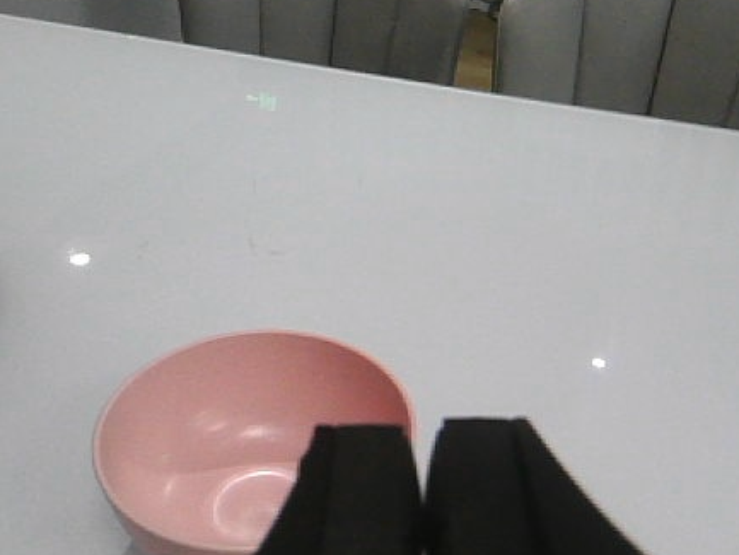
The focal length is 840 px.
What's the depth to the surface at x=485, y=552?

9.1 cm.

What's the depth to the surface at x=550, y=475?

10.2 cm.

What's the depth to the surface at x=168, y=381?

40.3 cm.

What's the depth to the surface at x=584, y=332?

54.5 cm.

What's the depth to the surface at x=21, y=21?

101.8 cm.

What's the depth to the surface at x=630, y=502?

42.3 cm.

